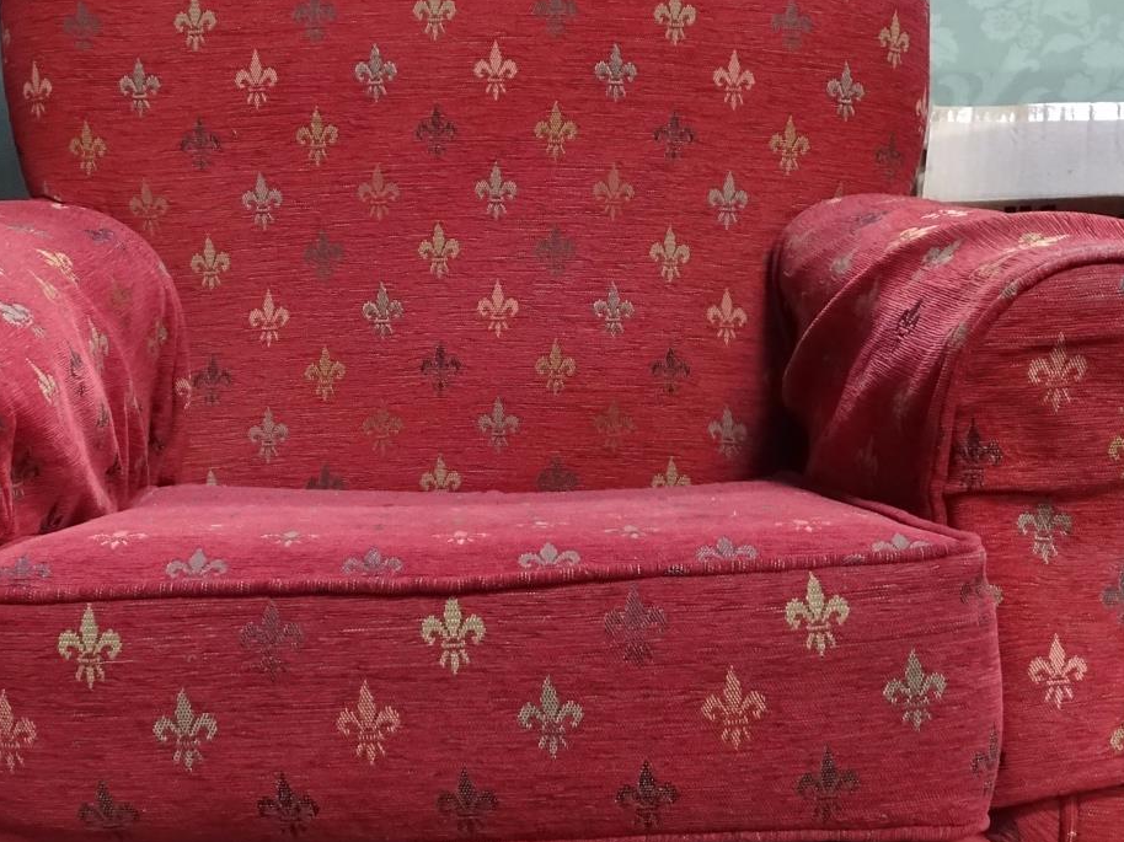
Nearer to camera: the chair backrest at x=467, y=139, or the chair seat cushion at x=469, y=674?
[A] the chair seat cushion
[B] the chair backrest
[A] the chair seat cushion
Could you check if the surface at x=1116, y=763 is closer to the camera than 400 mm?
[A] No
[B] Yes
[A] No
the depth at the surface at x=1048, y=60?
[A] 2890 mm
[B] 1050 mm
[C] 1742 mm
[C] 1742 mm
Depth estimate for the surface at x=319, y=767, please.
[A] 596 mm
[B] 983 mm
[B] 983 mm
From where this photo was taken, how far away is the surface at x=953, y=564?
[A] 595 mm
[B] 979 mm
[B] 979 mm
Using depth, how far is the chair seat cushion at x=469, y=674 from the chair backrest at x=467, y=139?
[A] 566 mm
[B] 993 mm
[A] 566 mm
